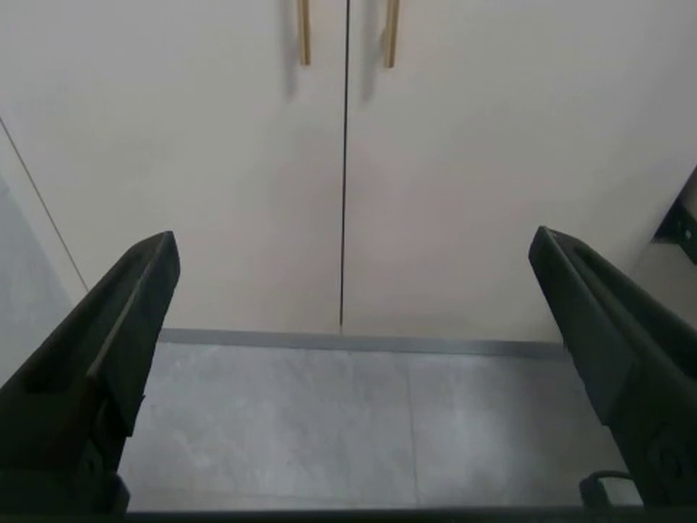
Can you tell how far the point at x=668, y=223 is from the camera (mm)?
~639 mm.
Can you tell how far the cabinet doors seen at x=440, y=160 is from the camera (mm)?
~575 mm.
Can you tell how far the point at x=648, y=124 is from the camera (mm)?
~539 mm.
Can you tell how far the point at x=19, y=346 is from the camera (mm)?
~627 mm.
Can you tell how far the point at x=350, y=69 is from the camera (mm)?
~499 mm.
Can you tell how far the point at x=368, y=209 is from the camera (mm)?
~628 mm.
